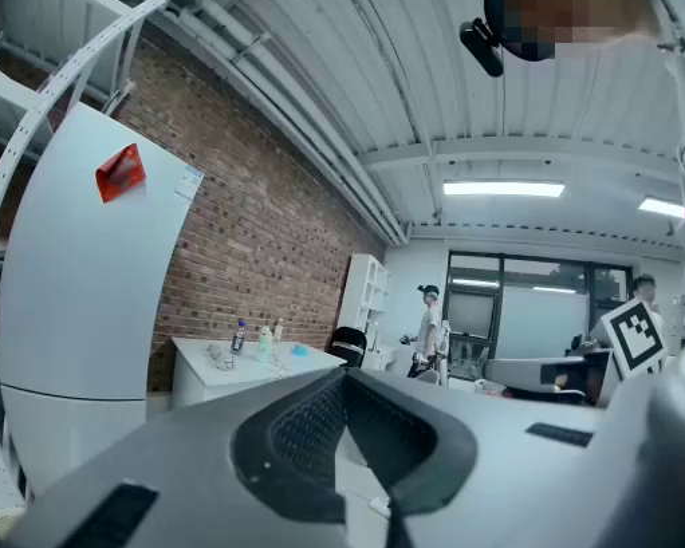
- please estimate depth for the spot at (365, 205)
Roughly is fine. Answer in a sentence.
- That's 9ft.
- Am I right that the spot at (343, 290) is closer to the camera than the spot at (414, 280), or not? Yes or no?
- yes
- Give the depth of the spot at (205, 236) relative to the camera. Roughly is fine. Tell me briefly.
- 4ft.
